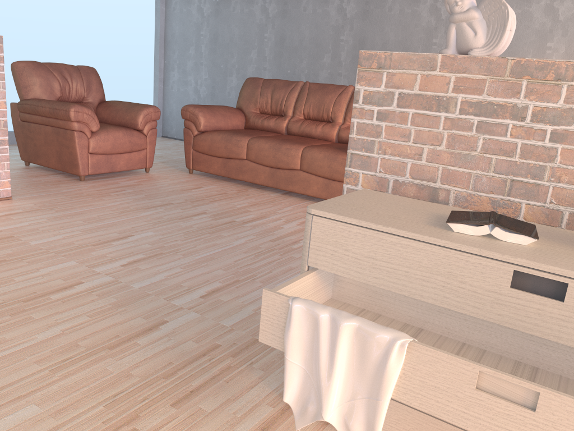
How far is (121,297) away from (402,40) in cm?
424

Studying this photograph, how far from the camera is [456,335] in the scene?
1.31 m

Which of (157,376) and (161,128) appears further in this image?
(161,128)

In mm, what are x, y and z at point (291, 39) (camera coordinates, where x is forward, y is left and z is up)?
(5911, -57, 2090)

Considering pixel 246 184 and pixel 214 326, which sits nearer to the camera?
pixel 214 326

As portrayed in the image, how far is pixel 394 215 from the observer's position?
1.34 metres

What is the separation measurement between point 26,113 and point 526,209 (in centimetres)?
410

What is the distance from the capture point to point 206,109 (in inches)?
186

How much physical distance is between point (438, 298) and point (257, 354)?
0.79m

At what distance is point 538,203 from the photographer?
144 cm

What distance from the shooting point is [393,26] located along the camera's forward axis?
523cm

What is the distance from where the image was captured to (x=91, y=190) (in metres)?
3.83

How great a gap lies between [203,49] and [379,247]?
6049 mm

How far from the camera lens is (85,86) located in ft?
15.2

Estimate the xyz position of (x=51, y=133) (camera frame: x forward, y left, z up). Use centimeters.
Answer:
(409, 193, 67)

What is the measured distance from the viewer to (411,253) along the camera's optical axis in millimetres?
1195

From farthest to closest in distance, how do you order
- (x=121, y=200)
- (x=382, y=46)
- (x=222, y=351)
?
(x=382, y=46) > (x=121, y=200) > (x=222, y=351)

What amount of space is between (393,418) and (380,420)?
0.88ft

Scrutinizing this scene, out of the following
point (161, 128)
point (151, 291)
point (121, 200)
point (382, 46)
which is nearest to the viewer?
point (151, 291)

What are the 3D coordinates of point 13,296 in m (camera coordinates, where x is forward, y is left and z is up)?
(2.01, 1.11, -0.33)

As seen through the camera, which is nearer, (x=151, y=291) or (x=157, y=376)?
(x=157, y=376)

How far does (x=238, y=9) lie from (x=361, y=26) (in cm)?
173

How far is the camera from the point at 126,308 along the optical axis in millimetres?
1996
